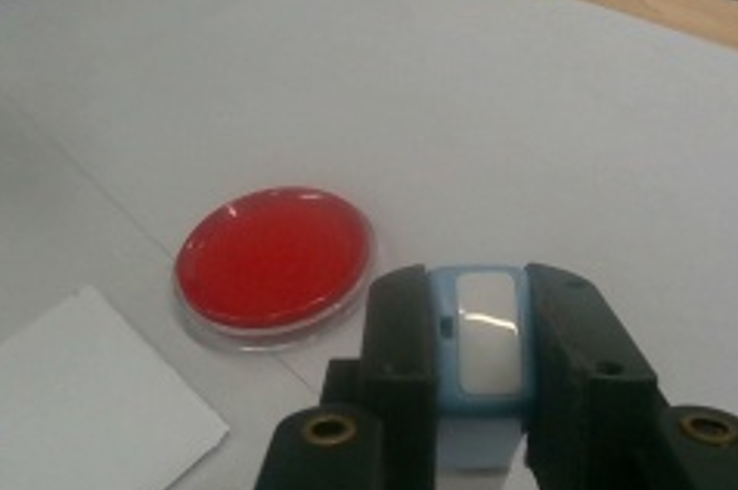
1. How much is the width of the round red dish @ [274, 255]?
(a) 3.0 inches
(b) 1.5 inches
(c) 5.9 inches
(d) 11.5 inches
(a)
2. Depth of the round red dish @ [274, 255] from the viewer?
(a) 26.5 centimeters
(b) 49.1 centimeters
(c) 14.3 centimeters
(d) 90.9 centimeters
(a)
